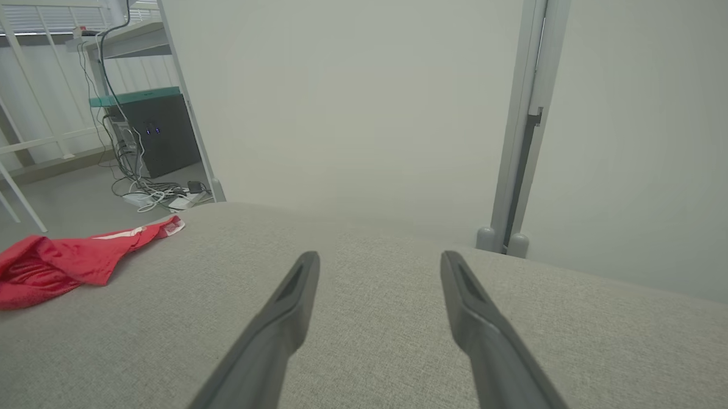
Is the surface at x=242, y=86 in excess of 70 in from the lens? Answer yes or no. No
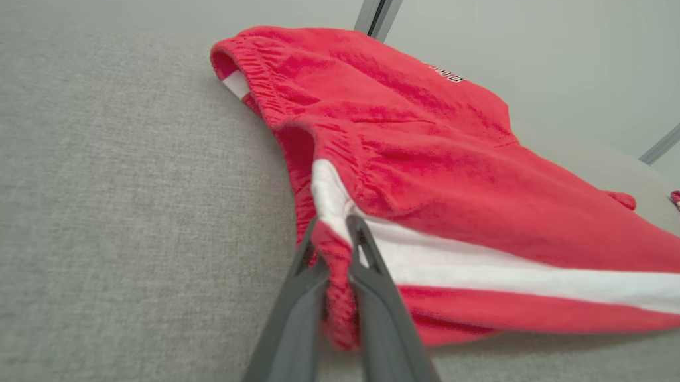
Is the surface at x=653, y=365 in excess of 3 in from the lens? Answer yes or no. Yes
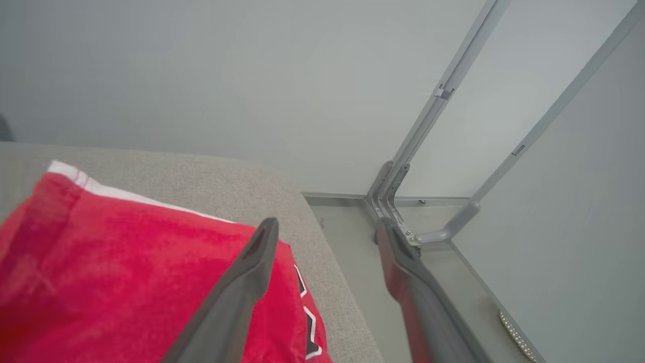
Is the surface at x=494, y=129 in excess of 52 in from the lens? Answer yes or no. No
